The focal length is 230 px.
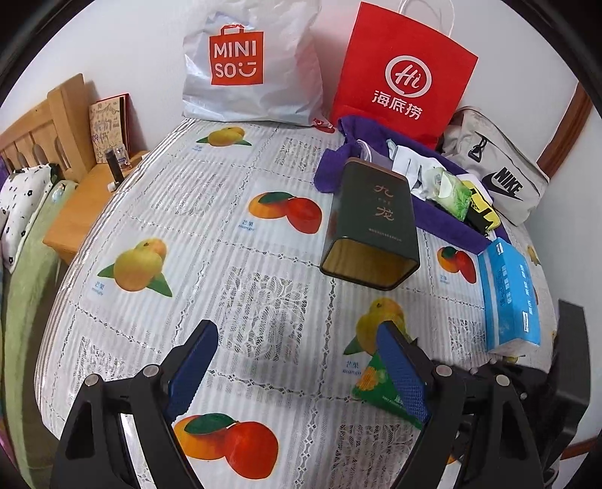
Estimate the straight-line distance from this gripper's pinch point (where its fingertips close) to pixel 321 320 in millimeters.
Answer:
74

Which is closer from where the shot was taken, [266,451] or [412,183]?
[266,451]

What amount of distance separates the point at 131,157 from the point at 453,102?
0.833 m

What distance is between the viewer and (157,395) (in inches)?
2.29

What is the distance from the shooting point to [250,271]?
211mm

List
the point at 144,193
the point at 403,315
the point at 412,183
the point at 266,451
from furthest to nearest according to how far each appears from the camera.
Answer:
the point at 412,183 > the point at 144,193 > the point at 403,315 > the point at 266,451

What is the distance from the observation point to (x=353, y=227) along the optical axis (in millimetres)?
178

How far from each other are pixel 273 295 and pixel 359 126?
1.135 feet

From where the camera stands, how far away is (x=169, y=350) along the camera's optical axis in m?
0.158

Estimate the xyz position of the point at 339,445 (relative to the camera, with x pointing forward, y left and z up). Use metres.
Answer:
(0.141, -0.035, -0.150)

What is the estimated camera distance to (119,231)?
20.3 cm

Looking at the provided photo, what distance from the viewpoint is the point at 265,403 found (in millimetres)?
153

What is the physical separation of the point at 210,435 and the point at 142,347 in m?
0.092

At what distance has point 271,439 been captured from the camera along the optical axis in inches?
5.46

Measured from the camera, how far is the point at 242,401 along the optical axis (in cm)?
15.1

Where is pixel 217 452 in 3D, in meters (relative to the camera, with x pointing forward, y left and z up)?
(0.124, 0.061, -0.147)

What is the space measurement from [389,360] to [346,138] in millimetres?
314

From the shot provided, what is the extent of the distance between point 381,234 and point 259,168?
0.623 feet

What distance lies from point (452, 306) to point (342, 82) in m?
0.402

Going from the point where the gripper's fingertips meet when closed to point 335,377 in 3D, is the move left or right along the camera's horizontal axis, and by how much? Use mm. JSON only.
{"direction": "right", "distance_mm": 32}

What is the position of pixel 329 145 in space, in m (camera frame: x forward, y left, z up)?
(0.351, -0.054, 0.194)

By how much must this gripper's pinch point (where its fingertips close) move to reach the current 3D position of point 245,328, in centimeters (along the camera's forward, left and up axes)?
(5.2, 4.2, -2.1)

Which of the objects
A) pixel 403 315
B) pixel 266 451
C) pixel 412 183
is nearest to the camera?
pixel 266 451

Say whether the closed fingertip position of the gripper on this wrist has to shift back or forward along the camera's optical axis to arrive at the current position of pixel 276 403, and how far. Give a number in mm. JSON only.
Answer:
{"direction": "forward", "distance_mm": 24}

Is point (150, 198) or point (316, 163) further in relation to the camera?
point (316, 163)

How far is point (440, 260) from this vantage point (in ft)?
0.867

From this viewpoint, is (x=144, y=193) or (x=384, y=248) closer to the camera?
(x=384, y=248)
